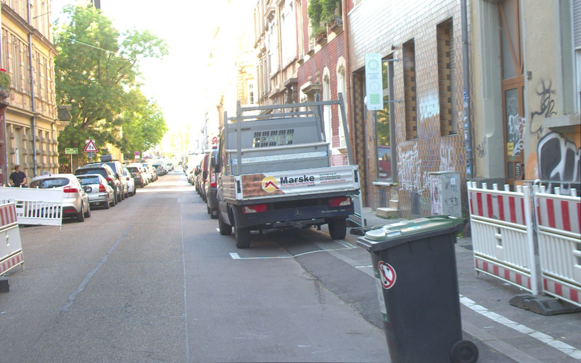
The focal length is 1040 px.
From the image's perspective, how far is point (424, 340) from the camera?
23.7ft

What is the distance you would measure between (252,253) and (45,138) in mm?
36236

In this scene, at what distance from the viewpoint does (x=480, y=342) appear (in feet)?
26.3

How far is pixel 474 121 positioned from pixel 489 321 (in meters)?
8.02

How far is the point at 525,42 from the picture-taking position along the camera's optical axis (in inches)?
600

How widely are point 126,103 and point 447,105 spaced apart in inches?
2380

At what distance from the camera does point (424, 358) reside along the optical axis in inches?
284

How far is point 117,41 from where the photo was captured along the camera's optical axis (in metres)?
73.0

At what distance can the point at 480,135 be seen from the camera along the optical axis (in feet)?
54.4

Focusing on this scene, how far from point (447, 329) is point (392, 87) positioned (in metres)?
15.2

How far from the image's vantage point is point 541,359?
7.23 m

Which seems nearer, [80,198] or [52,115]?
[80,198]

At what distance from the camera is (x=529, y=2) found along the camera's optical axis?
14854mm

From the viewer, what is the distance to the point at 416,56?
851 inches

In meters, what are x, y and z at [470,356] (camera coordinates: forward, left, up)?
(7.20, -1.26, -1.23)

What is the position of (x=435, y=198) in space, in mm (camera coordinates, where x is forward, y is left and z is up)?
(19873, -2823, -397)

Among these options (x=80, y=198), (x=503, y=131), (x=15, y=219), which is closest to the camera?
(x=15, y=219)

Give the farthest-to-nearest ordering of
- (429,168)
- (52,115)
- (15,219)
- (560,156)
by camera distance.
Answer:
(52,115), (429,168), (15,219), (560,156)

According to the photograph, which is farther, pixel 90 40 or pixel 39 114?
pixel 90 40

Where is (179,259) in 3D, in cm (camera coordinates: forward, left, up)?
(1616, 170, -127)

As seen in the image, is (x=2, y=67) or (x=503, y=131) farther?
(x=2, y=67)

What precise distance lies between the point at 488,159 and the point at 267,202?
368 cm

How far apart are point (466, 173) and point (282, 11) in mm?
31677
